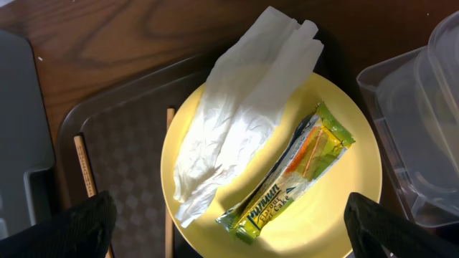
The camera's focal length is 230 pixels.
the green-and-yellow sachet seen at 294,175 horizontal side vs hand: Right
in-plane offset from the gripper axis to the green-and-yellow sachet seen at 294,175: Right by 0.06 m; down by 0.05 m
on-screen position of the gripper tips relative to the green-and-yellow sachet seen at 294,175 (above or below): Below
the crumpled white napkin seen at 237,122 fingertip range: 0.11 m
